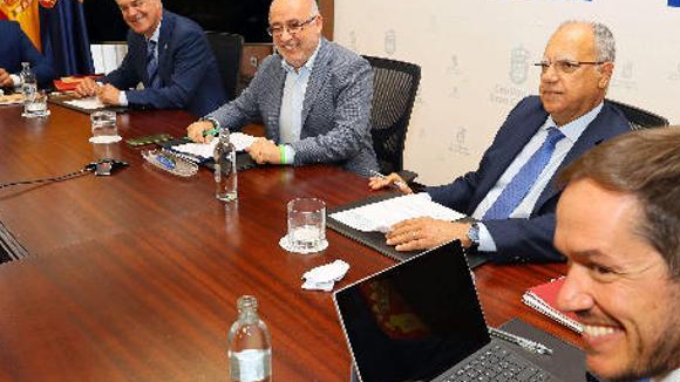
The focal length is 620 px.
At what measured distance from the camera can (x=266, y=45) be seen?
15.1ft

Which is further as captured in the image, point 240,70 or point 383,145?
point 240,70

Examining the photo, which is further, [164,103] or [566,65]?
[164,103]

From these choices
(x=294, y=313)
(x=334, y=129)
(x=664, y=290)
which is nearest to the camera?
(x=664, y=290)

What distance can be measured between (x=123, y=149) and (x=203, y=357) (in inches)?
58.8

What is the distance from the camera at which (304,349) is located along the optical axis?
112 cm

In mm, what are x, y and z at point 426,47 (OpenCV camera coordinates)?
(562, -930, 4049)

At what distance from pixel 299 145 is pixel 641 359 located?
5.36ft

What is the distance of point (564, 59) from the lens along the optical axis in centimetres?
185

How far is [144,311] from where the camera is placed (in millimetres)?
1246

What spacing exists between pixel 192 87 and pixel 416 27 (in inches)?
62.8

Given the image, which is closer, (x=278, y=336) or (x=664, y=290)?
(x=664, y=290)

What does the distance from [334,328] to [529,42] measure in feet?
9.03

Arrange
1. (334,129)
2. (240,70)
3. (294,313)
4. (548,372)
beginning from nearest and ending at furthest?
(548,372) → (294,313) → (334,129) → (240,70)

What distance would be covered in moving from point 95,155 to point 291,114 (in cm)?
83

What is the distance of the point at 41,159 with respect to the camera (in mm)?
2247

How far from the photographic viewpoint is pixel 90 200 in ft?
6.10

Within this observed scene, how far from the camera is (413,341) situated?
1006 millimetres

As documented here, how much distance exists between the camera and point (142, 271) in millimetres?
1408

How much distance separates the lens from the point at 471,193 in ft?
7.26

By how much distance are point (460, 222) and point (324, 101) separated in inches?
45.8

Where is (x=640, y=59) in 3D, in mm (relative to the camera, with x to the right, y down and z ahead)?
(1479, -647, 3017)

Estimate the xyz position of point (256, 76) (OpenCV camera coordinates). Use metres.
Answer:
(-0.38, -0.52, 2.89)
